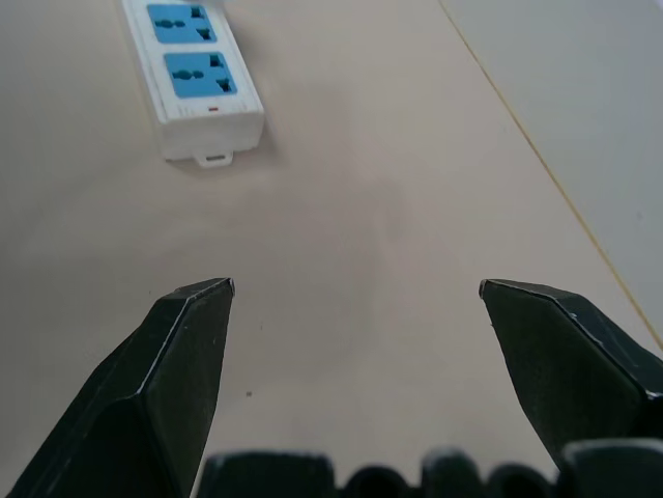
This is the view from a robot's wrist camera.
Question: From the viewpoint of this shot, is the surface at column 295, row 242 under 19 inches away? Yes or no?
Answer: Yes.

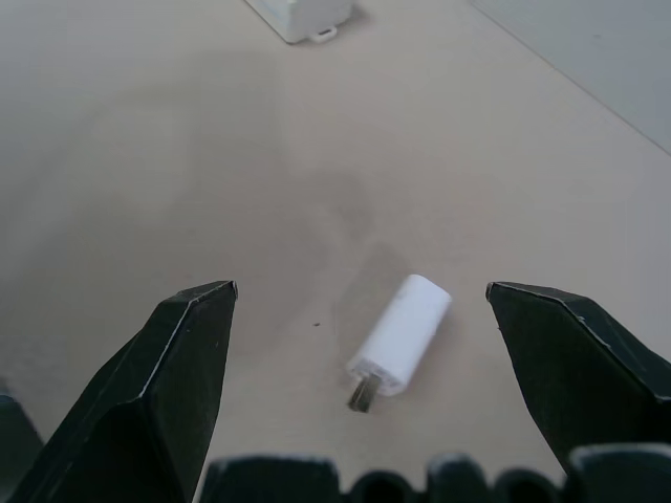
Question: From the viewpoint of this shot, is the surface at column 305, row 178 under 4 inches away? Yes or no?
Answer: No.

